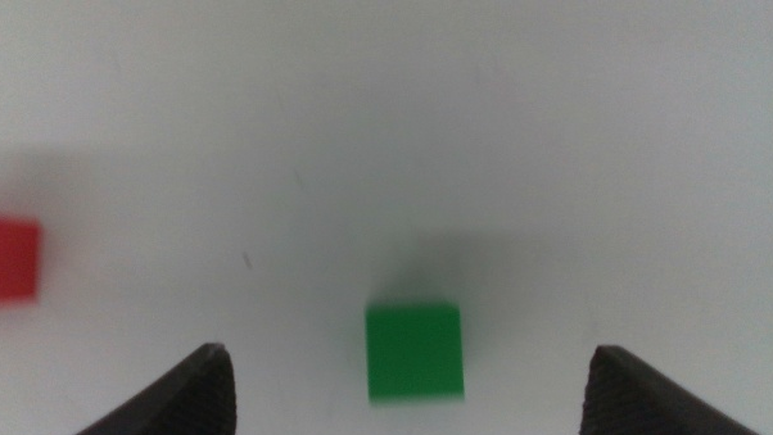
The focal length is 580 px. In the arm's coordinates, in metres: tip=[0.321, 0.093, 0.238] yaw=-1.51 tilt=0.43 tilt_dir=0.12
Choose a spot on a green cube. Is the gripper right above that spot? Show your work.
Green cube: pixel (414, 349)
Where the gripper would land: (400, 317)
Gap right in the image: about 0.008 m
Gap up in the image: about -0.017 m
Image right, in the arm's axes = (cos(yaw), sin(yaw)) = (cos(-1.51), sin(-1.51)) = (0.061, -0.998)
Image up, in the arm's axes = (-sin(yaw), cos(yaw)) = (0.998, 0.061)
Move = gap right * image right + gap up * image up = 0.008 * (0.061, -0.998) + (-0.017) * (0.998, 0.061) = (-0.016, -0.009) m
Target = tip + move = (0.321, 0.093) + (-0.016, -0.009) = (0.305, 0.084) m
Length of the move = sqrt((-0.016)^2 + (-0.009)^2) = 0.018 m
Lined up (within 0.02 m)? 0.018 < 0.02, so yes
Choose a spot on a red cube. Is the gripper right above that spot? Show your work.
Red cube: pixel (3, 261)
Where the gripper would land: (400, 317)
Gap right in the image: about -0.209 m
Gap up in the image: about 0.027 m
Image right, in the arm's axes = (cos(yaw), sin(yaw)) = (cos(-1.51), sin(-1.51)) = (0.061, -0.998)
Image up, in the arm's axes = (-sin(yaw), cos(yaw)) = (0.998, 0.061)
Move = gap right * image right + gap up * image up = -0.209 * (0.061, -0.998) + 0.027 * (0.998, 0.061) = (0.014, 0.210) m
Target = tip + move = (0.321, 0.093) + (0.014, 0.210) = (0.335, 0.303) m
Length of the move = sqrt(0.014^2 + 0.210^2) = 0.210 m
Lined up (within 0.02 m)? 0.210 >= 0.02, so no
